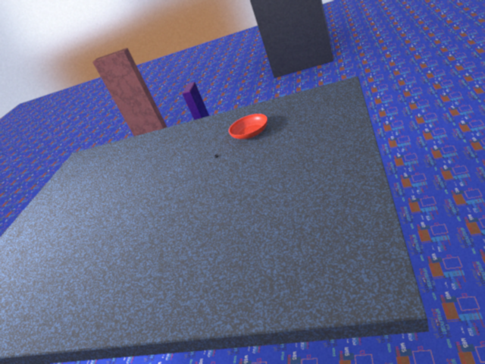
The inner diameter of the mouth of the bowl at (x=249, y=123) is 9 cm.
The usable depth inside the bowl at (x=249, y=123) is 2 cm.
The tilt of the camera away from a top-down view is 58 deg.
